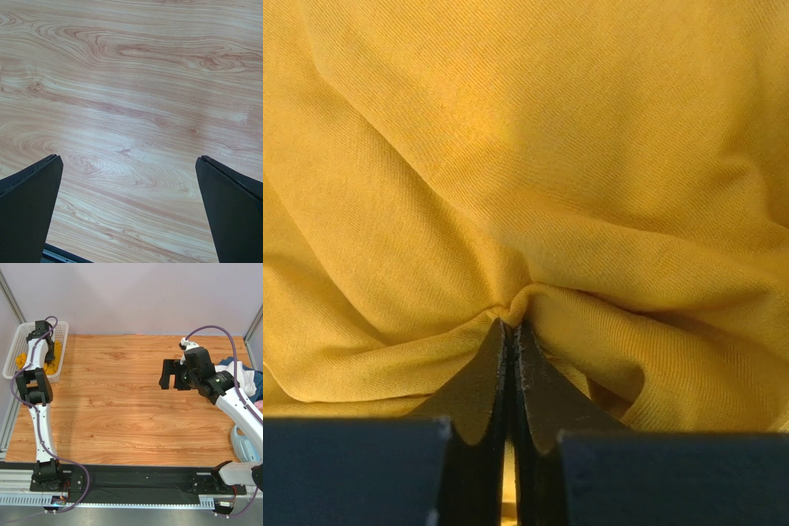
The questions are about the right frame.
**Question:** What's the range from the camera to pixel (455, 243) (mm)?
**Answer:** about 128 mm

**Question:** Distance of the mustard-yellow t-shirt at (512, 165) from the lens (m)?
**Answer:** about 0.117 m

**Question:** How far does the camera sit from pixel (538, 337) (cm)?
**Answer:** about 12.6 cm

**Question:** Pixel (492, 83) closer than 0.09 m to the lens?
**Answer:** nope

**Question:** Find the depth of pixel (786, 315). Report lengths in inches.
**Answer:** about 4.3 in

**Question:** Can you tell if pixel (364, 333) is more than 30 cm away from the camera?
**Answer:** nope

